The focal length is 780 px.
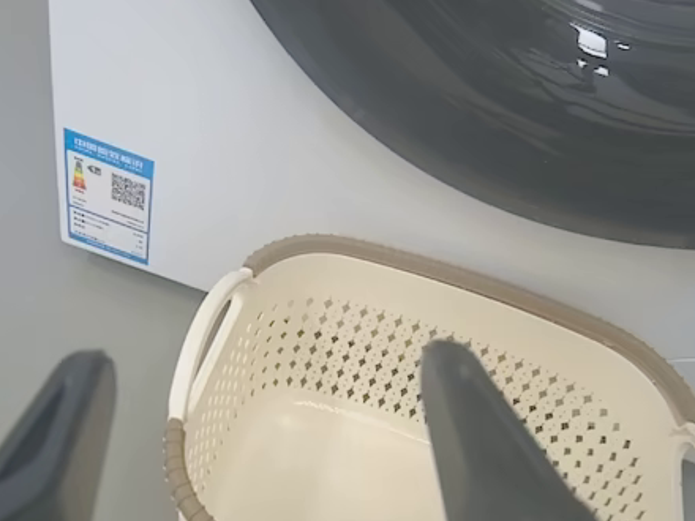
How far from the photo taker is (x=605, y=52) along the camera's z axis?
0.34m

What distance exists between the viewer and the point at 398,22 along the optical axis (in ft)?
1.11

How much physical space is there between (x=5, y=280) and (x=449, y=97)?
13.38 inches

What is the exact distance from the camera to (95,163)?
468mm

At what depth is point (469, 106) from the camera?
35.7 cm

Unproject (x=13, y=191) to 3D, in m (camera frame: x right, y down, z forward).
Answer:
(-0.255, -0.052, 0.574)

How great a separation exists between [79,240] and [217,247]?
10.3 centimetres

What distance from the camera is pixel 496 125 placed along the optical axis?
1.181ft

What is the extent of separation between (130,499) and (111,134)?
21.6 cm

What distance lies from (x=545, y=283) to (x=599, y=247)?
41 mm

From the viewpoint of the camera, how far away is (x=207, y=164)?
0.45m

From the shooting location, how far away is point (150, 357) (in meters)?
0.51

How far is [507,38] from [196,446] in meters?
0.25

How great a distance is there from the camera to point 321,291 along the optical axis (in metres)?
0.47

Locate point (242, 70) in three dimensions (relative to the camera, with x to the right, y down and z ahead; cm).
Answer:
(-5.5, -10.0, 40.1)

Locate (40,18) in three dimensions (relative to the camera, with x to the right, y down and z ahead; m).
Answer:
(-0.285, -0.226, 0.691)

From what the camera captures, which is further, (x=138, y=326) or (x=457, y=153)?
(x=138, y=326)

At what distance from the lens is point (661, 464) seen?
0.44 meters

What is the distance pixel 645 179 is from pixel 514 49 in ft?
0.28

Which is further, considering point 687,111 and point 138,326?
point 138,326
